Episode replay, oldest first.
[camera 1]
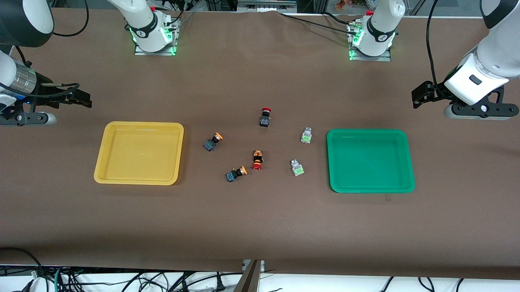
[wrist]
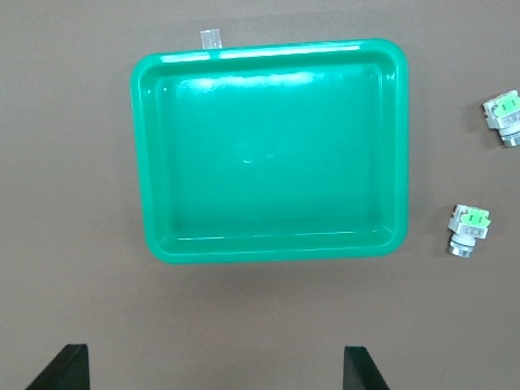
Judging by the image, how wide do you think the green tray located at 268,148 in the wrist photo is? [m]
0.334m
